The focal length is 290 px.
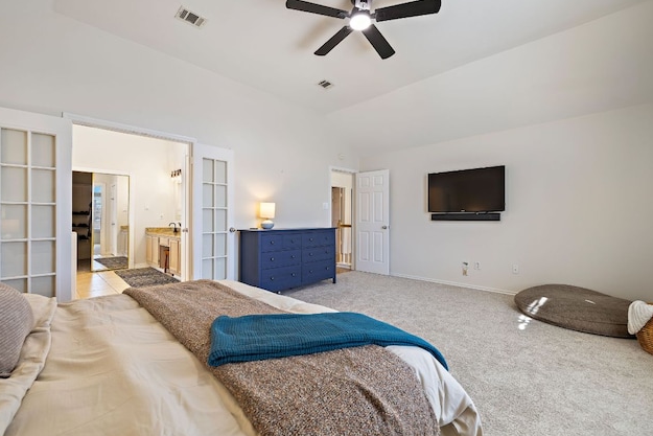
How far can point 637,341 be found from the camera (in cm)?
264

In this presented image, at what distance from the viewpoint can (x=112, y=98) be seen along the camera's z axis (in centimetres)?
304

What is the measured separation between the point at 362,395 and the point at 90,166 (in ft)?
22.6

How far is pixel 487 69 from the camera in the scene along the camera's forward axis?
353 cm

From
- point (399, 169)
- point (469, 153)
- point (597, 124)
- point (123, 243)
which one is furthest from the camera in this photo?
point (123, 243)

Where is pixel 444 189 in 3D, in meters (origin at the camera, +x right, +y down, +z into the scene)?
(1.97, -0.47, 4.86)

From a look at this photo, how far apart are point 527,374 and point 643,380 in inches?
30.1

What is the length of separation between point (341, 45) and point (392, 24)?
60 cm

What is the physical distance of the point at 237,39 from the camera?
309cm

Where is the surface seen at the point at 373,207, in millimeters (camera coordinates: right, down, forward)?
(943, -212, 5852)

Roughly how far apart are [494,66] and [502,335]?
302cm

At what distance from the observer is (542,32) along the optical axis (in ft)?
9.73

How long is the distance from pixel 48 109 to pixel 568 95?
222 inches

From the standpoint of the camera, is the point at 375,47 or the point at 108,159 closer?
the point at 375,47

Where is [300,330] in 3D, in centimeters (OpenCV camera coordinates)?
(-10, 44, 115)

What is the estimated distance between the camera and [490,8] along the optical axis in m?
2.62

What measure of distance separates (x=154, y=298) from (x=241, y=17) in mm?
2646

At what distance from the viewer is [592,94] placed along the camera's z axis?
136 inches

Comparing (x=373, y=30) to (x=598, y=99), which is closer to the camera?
(x=373, y=30)

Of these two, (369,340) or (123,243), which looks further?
(123,243)

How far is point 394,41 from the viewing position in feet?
10.2

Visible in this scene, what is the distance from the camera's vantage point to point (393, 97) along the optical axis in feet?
14.6

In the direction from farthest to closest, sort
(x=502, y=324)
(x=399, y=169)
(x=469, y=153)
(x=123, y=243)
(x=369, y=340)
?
1. (x=123, y=243)
2. (x=399, y=169)
3. (x=469, y=153)
4. (x=502, y=324)
5. (x=369, y=340)
